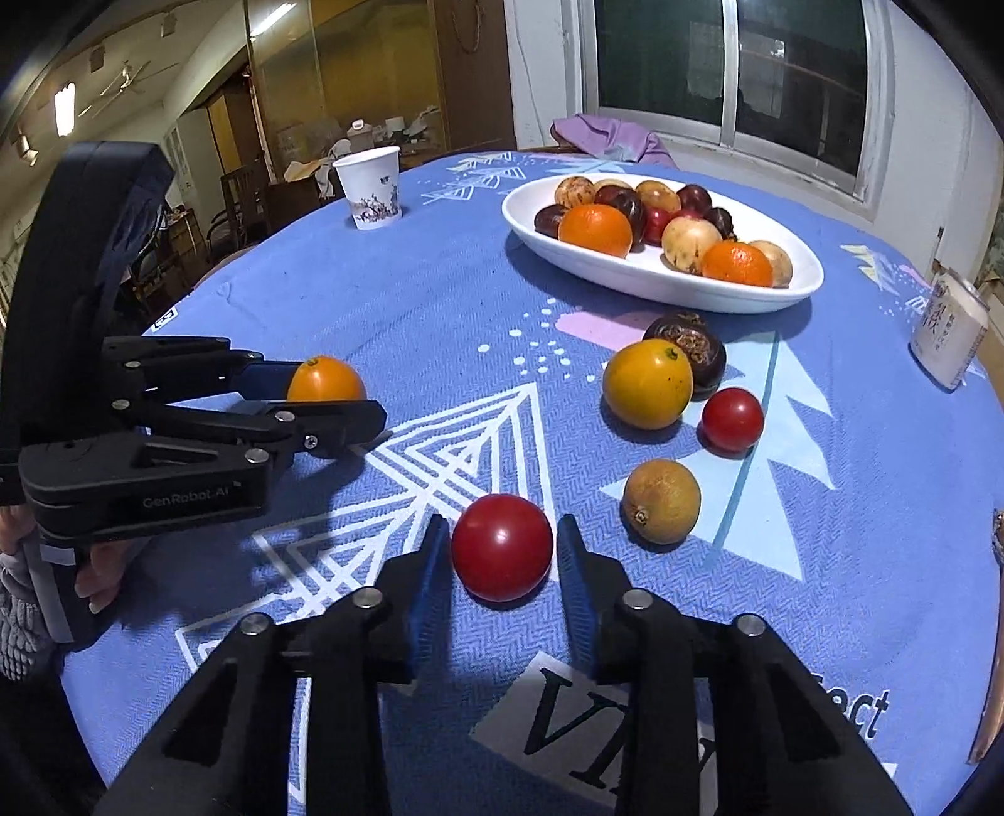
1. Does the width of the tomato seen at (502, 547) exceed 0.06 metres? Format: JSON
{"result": false}
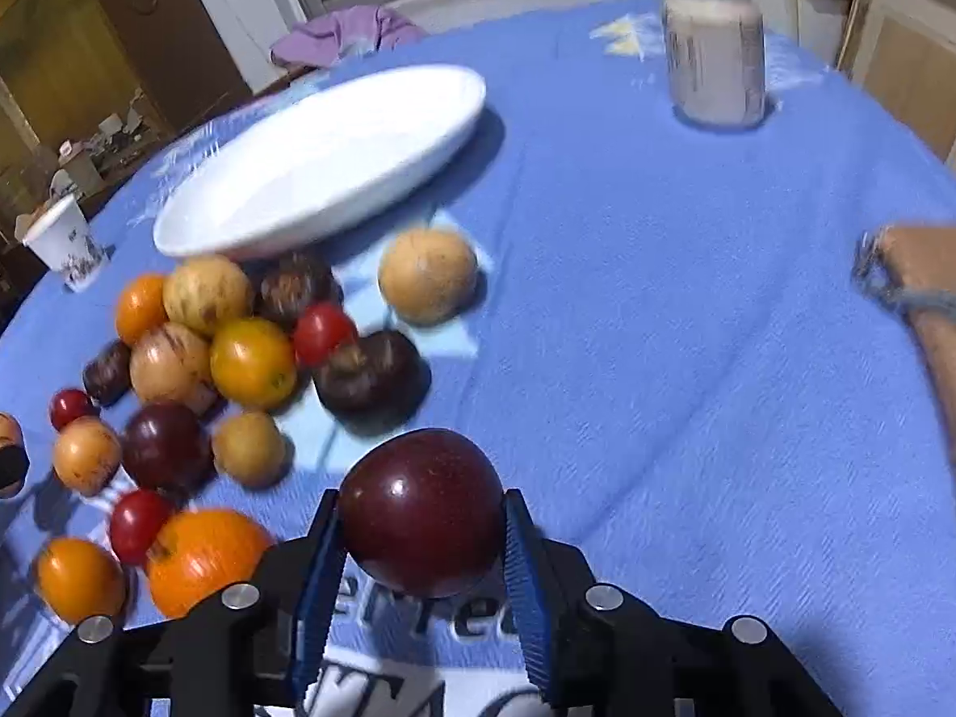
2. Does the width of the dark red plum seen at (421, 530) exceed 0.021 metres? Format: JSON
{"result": true}
